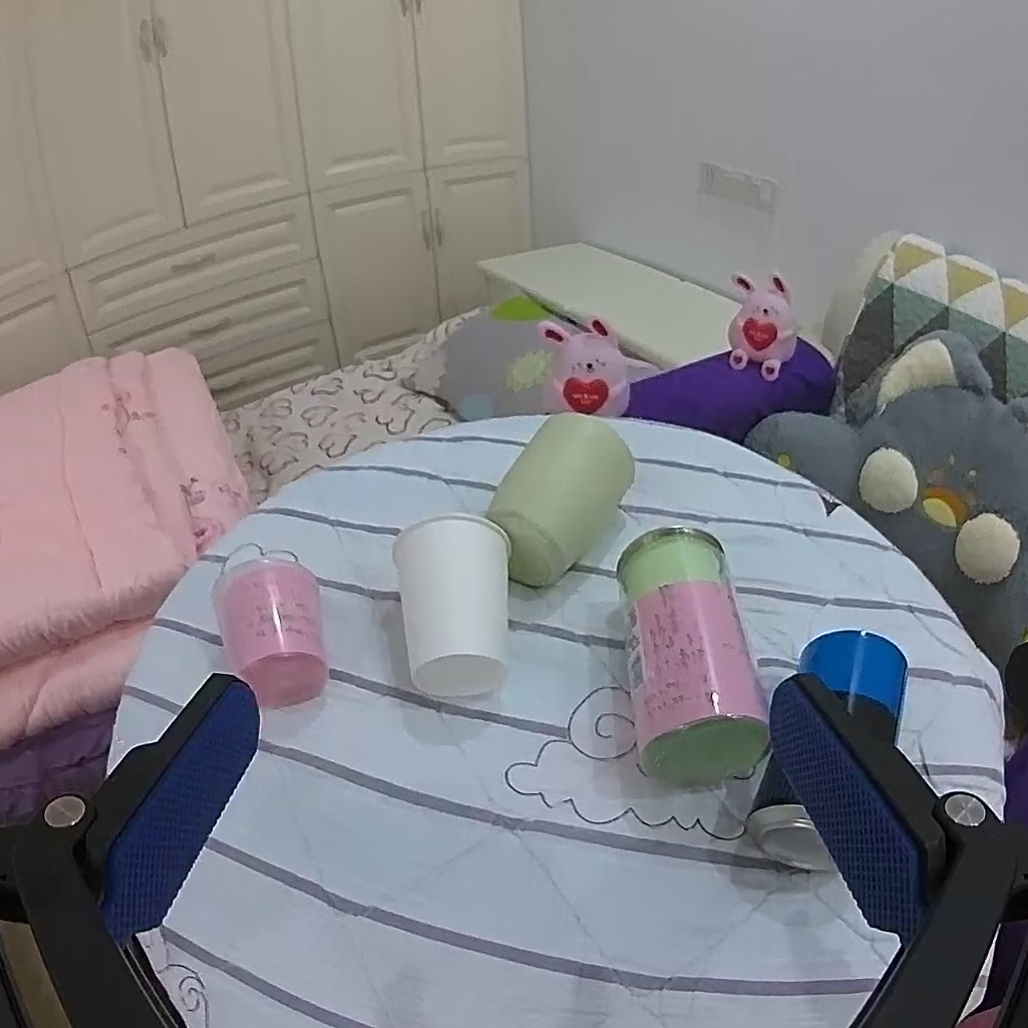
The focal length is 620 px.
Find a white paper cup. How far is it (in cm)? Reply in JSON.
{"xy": [448, 558], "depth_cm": 34.2}
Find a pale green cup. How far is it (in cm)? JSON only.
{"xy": [565, 485], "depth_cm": 39.1}
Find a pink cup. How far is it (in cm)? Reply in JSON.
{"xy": [270, 608], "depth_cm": 32.6}
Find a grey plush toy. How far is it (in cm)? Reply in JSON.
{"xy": [977, 485], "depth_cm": 65.5}
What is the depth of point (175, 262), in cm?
157.2
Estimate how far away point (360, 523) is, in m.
0.46
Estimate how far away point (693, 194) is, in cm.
140.8
